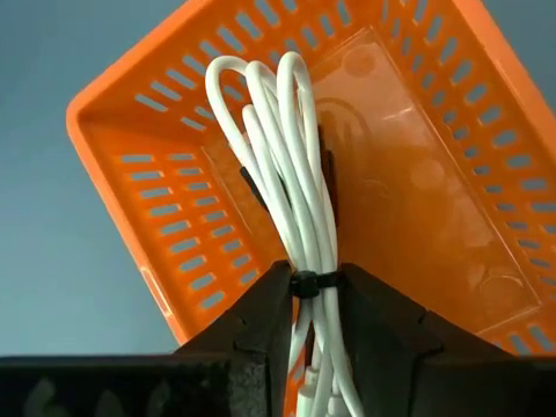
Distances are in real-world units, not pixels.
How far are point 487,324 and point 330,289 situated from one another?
0.332 feet

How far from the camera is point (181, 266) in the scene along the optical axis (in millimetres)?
128

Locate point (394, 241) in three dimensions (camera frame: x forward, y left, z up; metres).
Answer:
(0.164, -0.051, -0.015)

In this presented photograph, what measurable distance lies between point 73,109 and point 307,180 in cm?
7.6

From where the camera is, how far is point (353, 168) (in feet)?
0.545

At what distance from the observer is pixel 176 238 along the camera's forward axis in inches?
5.23

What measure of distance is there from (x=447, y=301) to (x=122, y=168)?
0.141m

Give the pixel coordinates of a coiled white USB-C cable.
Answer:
(285, 174)

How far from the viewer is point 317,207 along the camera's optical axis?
100mm

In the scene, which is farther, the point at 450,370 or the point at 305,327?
the point at 305,327

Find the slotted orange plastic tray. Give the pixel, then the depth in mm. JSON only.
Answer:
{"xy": [175, 162], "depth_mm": 152}

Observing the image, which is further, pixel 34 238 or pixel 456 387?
pixel 34 238

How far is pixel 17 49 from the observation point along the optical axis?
20.4cm

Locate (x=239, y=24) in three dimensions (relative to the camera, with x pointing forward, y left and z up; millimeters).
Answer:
(124, 13, 60)

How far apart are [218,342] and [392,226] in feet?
0.392

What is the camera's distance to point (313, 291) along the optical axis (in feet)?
0.310

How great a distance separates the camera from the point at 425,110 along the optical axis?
15.7 cm

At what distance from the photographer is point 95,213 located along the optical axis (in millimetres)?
197

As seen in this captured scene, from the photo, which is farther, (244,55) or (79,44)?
(79,44)
